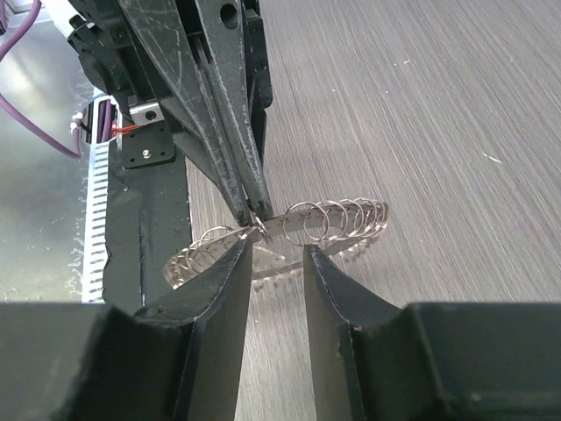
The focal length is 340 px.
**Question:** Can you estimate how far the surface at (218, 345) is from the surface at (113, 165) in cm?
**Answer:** It comes to 43.4 centimeters.

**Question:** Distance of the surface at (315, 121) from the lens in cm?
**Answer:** I'd estimate 45.8 centimeters.

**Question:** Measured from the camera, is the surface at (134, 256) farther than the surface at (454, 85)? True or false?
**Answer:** False

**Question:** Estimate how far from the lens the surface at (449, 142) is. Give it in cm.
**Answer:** It's about 42.9 centimeters away.

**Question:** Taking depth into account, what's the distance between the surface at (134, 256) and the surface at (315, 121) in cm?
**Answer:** Close to 28.1 centimeters.

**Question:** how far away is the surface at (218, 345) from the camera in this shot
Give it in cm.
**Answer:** 7.6 centimeters from the camera.

